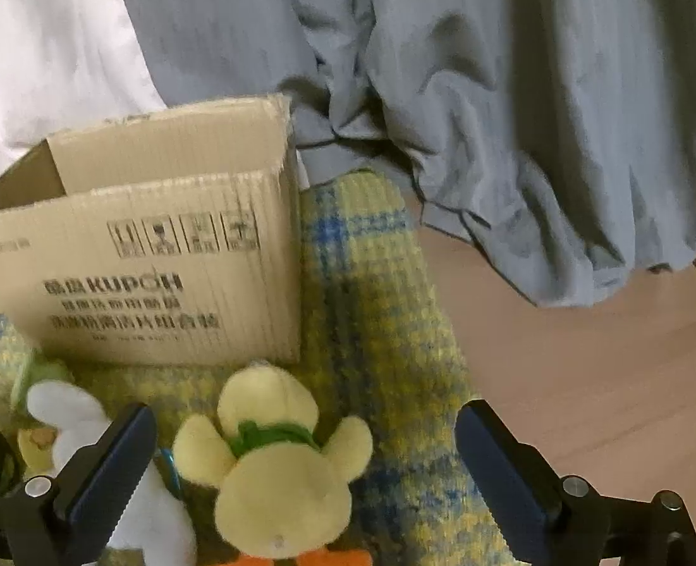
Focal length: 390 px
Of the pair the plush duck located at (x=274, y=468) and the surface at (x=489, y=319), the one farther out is the surface at (x=489, y=319).
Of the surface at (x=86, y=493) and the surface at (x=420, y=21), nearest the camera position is the surface at (x=86, y=493).
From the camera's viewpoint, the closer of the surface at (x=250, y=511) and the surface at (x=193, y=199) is the surface at (x=250, y=511).
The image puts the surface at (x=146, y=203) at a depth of 169 millimeters.
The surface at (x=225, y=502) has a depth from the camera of 156 millimeters.
